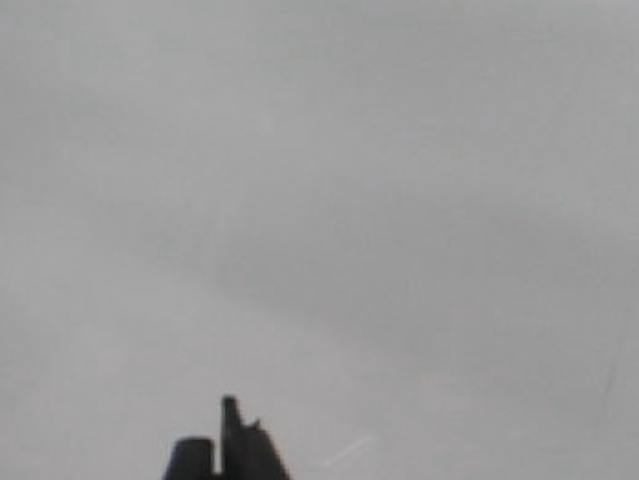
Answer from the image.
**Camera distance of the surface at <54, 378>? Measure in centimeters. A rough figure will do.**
38 cm.

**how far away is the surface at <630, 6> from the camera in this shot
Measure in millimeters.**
295 mm.

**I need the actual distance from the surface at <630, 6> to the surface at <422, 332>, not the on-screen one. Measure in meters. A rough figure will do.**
0.13 m.

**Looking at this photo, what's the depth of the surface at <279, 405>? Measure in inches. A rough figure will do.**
14 in.

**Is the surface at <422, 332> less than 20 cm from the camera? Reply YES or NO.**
NO.

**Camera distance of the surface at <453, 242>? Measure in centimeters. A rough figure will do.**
33 cm.

